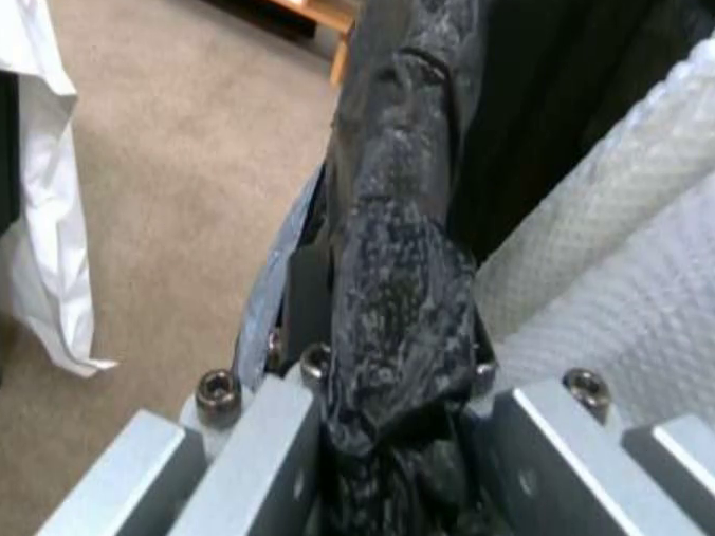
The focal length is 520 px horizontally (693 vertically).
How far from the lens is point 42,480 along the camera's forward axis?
1.966 feet

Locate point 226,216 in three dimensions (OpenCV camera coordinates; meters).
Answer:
(-0.275, -0.082, 1.066)

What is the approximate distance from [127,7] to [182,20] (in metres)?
0.176

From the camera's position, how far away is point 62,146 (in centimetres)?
59.7

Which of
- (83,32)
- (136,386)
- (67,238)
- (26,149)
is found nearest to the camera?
(26,149)

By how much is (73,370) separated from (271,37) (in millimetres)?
1386

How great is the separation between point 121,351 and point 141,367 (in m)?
0.038

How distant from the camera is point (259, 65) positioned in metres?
1.655

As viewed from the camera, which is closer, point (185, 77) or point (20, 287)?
point (20, 287)

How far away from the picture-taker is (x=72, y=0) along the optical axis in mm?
1494

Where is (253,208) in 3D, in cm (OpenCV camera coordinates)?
(-23.0, -9.8, 111.7)

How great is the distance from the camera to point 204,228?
1013mm

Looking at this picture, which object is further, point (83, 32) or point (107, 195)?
point (83, 32)

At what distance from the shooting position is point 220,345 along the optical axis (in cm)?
83.7

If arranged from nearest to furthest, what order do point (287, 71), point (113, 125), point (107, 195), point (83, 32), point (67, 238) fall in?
point (67, 238) → point (107, 195) → point (113, 125) → point (83, 32) → point (287, 71)

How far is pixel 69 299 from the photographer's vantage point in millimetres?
640

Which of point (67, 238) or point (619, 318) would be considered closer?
point (619, 318)

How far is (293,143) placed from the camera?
1.382 meters

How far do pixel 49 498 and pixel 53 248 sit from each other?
0.733ft

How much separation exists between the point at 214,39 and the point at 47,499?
52.47 inches

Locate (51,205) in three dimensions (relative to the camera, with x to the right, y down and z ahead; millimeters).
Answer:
(-375, -57, 601)

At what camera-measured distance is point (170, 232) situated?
972mm

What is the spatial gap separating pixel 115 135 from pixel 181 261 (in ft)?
1.169
